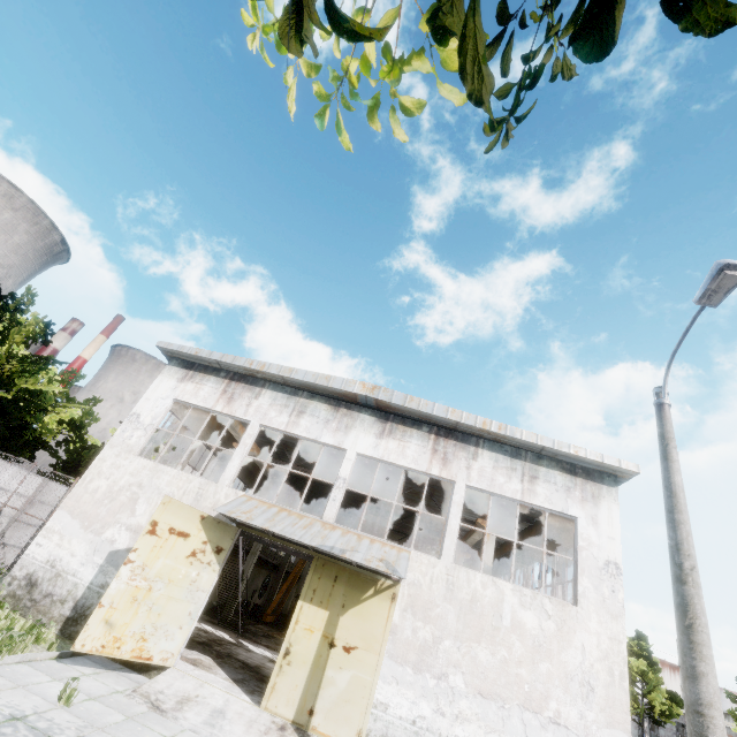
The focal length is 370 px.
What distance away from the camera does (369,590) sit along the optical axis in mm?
11328

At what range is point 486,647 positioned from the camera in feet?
34.3

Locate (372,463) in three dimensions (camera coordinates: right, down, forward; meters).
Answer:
(0.23, 5.35, 20.75)

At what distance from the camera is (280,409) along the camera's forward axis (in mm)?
15031

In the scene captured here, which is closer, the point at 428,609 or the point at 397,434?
the point at 428,609

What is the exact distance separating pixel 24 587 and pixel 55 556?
1.06 metres

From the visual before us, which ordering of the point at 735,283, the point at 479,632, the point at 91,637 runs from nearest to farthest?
the point at 735,283
the point at 91,637
the point at 479,632

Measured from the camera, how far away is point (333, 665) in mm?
10344

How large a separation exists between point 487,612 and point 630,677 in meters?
36.9

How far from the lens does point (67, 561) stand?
1212 centimetres

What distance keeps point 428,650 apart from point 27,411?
20768mm

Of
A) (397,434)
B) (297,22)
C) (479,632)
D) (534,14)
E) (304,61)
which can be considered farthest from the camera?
(397,434)

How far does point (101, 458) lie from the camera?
555 inches

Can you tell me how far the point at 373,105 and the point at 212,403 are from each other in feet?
48.8

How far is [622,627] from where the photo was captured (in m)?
10.6

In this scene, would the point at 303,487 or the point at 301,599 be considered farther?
the point at 303,487

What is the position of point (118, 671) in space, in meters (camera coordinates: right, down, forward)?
(-6.79, 8.23, 9.99)

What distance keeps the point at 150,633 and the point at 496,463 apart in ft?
38.8

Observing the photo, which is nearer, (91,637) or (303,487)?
(91,637)

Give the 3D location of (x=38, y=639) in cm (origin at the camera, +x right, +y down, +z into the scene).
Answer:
(-872, 716, 973)

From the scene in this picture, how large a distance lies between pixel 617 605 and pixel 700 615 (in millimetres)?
6802

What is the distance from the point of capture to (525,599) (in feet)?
36.3

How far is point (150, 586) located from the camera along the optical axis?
33.8 ft
